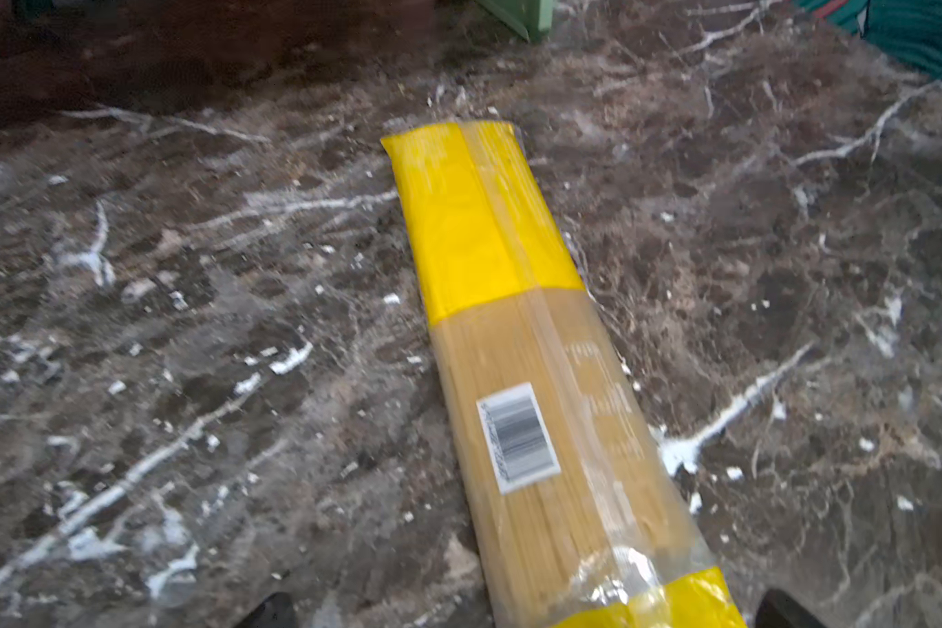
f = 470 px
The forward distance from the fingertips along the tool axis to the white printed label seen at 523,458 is 84 mm.
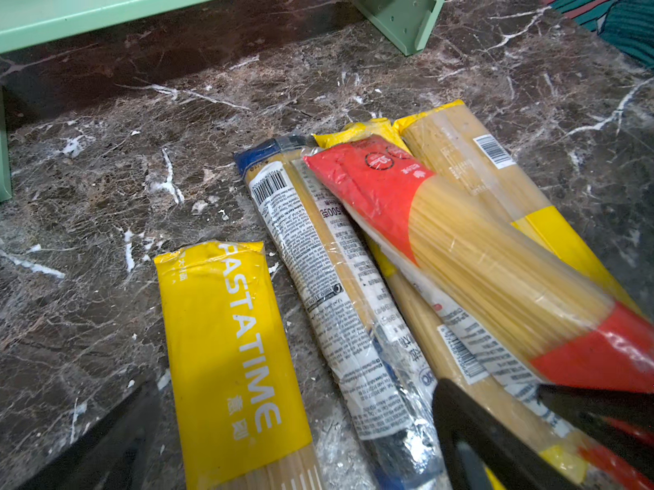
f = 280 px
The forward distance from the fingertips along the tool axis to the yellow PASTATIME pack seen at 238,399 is 52 mm.
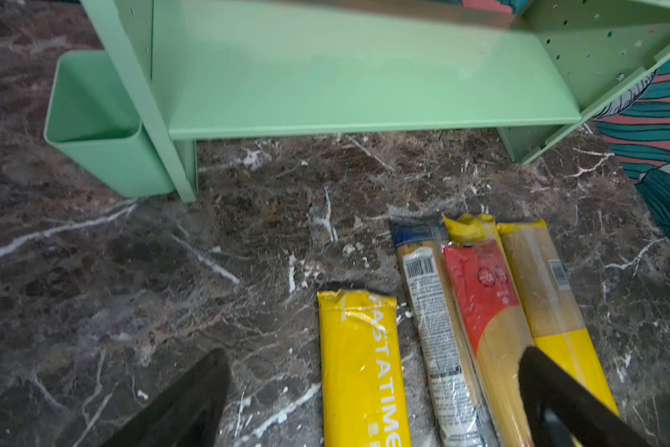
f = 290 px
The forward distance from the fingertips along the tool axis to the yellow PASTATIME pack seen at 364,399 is 101 mm.
